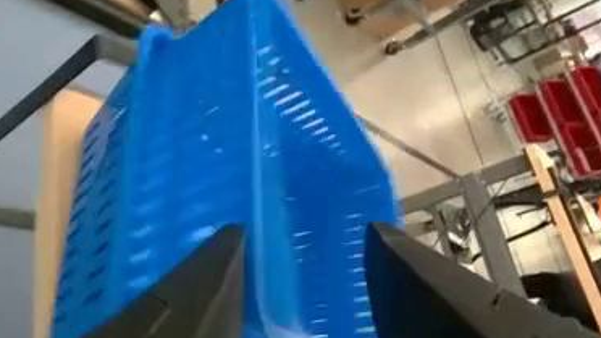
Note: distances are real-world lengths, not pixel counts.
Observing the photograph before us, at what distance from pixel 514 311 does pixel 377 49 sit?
383.3 centimetres

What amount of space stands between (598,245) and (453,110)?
7.467 feet

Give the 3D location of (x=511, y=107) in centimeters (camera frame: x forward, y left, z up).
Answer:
(466.0, -179.2, 53.0)

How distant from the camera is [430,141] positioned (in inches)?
155.60

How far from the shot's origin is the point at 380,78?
359.4 centimetres

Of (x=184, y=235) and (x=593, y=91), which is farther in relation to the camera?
(x=593, y=91)

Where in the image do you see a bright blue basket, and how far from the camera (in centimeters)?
(217, 209), 13.8 centimeters

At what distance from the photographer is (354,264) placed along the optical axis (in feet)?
0.815

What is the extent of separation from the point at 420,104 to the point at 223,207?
407.4 cm

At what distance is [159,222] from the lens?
0.471 feet

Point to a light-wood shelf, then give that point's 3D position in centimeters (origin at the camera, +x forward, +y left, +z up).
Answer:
[70,136], at (19.6, 8.9, 1.2)

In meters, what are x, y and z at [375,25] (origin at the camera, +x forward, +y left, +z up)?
(3.641, -0.508, 0.989)

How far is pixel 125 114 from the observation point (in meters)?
0.168

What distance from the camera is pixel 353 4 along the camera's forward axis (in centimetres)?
345.3

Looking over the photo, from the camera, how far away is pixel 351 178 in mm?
264

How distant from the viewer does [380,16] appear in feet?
11.638

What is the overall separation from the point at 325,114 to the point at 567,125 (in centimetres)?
444.9

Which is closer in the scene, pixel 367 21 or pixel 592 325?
pixel 592 325

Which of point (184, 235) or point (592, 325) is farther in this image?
point (592, 325)
